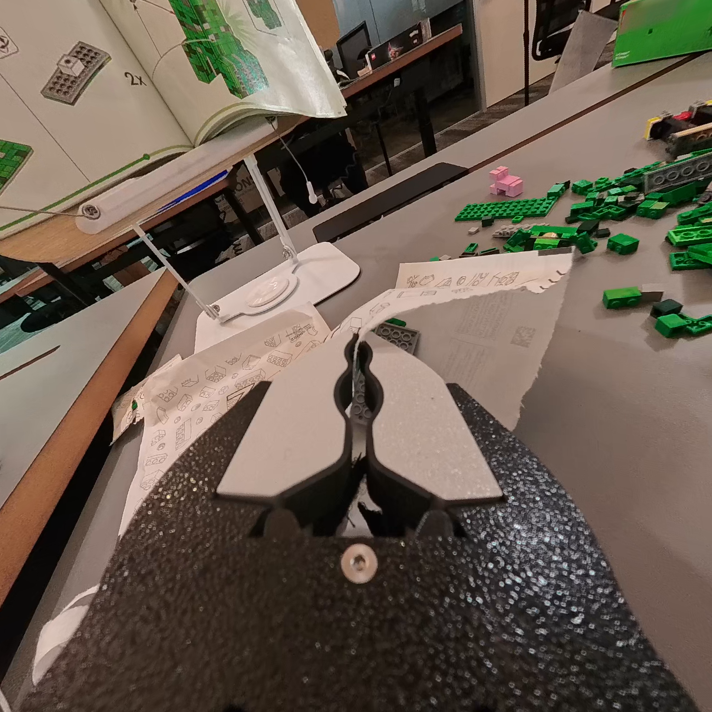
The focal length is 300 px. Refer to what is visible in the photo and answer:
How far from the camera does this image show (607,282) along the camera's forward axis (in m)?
0.209

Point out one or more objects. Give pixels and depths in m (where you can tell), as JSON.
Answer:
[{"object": "grey table", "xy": [577, 443], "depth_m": 0.148}, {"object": "grey studded plate", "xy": [396, 334]}, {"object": "green plate", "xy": [504, 210], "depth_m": 0.322}, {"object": "white stand", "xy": [293, 277], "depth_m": 0.401}, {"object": "green box", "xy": [662, 30]}, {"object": "white paper bag", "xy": [497, 331], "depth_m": 0.126}]

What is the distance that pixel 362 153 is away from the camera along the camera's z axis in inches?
155.88

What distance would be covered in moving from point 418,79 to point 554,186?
1.534 m

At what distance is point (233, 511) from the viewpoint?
61 mm

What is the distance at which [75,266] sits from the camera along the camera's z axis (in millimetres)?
1491

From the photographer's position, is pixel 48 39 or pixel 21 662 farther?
pixel 48 39

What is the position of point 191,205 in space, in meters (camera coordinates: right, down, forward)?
(-0.793, -0.727, 1.444)

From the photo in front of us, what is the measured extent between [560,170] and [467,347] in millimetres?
356

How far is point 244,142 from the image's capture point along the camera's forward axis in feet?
0.975

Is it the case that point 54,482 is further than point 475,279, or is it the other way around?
point 54,482

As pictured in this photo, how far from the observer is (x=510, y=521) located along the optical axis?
0.195ft

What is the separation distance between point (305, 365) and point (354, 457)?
0.084 meters

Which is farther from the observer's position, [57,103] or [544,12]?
[544,12]

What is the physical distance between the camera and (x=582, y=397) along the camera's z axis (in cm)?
16.3

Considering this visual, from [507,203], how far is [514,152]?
0.566 ft

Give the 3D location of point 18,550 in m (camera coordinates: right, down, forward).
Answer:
(-0.234, 0.135, 0.207)

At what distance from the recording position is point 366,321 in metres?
0.131
